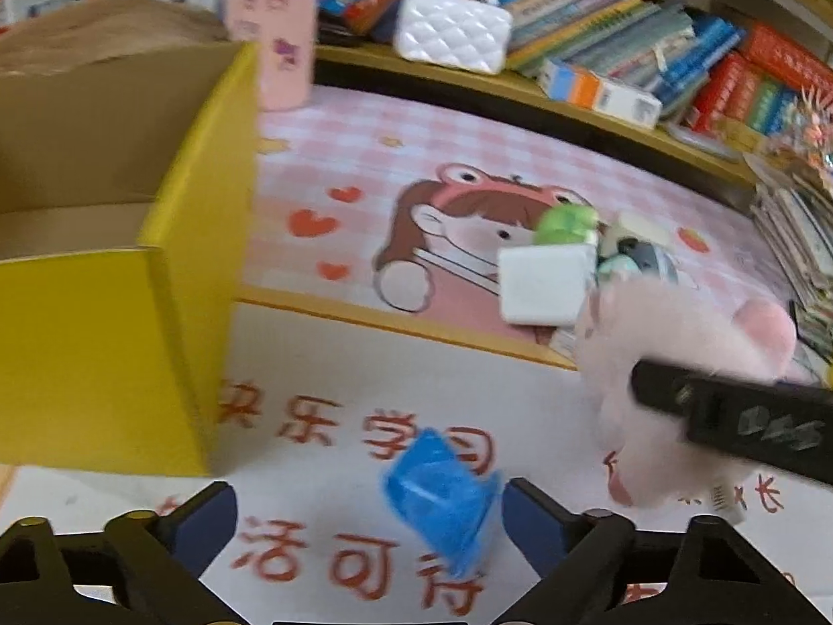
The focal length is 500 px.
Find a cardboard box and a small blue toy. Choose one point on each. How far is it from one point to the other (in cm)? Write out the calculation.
Cardboard box: at (39, 241), depth: about 28.1 cm
Small blue toy: at (430, 489), depth: about 18.5 cm
Difference in the image plane: about 28.3 cm
Depth difference = 28.1 - 18.5 = 9.6 cm
Distance = sqrt(difference in the image plane^2 + depth difference^2) = sqrt(28.3^2 + 9.6^2) = 29.9 cm
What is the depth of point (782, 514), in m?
0.216
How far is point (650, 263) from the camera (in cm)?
24.9
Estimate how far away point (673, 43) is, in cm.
44.1
